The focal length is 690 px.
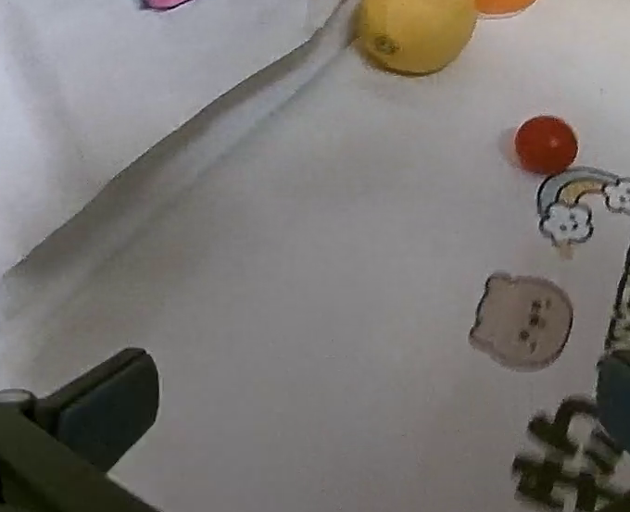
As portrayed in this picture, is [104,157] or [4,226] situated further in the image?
[104,157]

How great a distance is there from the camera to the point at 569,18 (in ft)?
1.203

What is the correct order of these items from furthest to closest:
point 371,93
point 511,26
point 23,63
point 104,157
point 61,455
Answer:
point 511,26 > point 371,93 > point 104,157 > point 23,63 > point 61,455

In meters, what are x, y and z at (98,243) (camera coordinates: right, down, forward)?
(-0.073, -0.003, 0.225)

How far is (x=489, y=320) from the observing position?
0.216m

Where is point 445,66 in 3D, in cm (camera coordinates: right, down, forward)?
(6.3, -9.3, 32.4)

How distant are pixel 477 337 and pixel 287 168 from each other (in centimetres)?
10.2

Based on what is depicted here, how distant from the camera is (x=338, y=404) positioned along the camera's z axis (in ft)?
0.640

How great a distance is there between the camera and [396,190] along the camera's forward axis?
26.0cm

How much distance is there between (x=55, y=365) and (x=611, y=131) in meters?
0.249

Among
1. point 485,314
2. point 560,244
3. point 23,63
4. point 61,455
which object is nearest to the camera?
point 61,455

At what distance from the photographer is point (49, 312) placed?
8.26 inches

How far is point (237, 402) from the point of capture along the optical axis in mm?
195

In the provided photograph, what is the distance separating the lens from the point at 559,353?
0.676 ft

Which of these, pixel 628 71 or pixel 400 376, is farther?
pixel 628 71

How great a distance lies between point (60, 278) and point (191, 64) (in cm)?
8.3

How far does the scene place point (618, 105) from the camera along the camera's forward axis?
304 millimetres

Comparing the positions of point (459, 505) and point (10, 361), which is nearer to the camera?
point (459, 505)

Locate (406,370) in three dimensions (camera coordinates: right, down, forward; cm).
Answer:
(2.7, 3.5, 20.3)

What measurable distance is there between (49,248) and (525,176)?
0.182 metres

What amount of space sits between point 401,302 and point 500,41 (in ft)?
0.624

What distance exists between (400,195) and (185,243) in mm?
82

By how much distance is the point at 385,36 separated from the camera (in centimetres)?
29.2
